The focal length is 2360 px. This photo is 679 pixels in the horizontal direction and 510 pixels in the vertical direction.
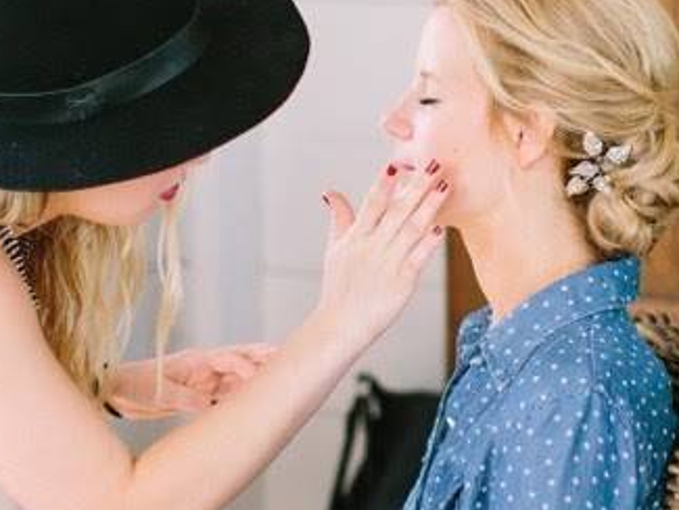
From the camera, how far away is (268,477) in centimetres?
363

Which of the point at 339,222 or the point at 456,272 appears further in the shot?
the point at 456,272

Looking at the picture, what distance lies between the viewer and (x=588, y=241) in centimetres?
209

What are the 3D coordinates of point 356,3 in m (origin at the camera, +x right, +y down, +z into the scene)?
(0.02, -0.37, 3.44)

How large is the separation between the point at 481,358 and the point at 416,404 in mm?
1209

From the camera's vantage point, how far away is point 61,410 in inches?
74.5

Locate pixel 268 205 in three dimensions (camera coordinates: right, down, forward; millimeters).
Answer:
(-107, -74, 3568)

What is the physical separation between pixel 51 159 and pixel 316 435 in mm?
1727

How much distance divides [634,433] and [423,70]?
0.39 meters

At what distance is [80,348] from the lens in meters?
2.19

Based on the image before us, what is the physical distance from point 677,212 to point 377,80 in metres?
1.39

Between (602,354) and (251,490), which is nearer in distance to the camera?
(602,354)

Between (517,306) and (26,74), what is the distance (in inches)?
18.7

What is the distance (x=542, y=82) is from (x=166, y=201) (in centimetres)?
34

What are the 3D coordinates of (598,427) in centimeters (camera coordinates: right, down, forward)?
(21, 14, 190)

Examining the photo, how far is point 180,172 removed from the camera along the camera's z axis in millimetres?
2000

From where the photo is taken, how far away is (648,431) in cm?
194

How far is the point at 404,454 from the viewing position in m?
3.24

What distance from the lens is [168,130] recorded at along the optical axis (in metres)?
1.93

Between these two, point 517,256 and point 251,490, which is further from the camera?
point 251,490

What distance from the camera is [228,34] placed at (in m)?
2.03
